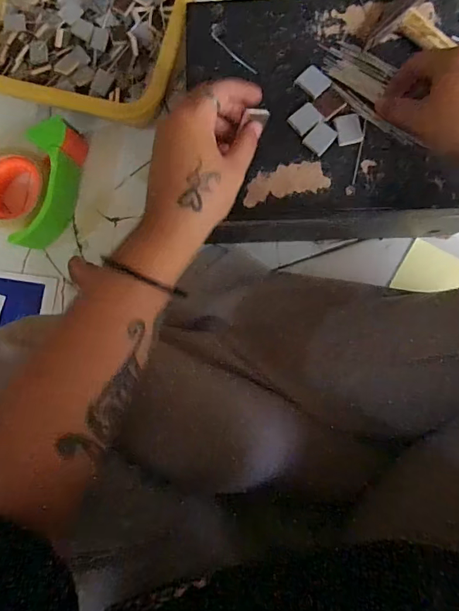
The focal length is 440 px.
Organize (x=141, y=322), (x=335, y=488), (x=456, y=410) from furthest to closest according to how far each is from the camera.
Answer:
(x=335, y=488)
(x=456, y=410)
(x=141, y=322)

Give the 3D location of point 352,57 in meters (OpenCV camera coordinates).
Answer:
(0.109, -0.219, 0.364)

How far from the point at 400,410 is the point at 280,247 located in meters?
0.216

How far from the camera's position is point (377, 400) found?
0.379 metres

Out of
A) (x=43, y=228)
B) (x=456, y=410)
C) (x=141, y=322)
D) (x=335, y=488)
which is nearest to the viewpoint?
(x=141, y=322)

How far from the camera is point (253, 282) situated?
456 millimetres

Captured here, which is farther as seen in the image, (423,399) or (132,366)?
(423,399)

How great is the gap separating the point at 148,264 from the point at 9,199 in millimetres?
324

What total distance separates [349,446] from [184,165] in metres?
0.266

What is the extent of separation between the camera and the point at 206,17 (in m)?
0.373

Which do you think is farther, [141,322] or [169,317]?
[169,317]

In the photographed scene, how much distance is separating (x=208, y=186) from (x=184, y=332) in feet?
0.538

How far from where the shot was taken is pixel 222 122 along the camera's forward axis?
0.322m

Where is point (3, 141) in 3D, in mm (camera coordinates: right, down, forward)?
(-287, -209, 525)

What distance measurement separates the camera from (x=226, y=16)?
0.374m

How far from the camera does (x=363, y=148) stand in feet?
1.197

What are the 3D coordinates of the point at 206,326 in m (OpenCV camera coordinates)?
(-0.021, 0.018, 0.413)

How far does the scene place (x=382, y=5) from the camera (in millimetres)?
362

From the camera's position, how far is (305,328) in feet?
1.361

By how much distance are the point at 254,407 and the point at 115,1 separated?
47.3cm

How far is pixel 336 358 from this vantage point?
395mm

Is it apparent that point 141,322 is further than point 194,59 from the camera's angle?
No

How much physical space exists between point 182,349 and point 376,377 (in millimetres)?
164
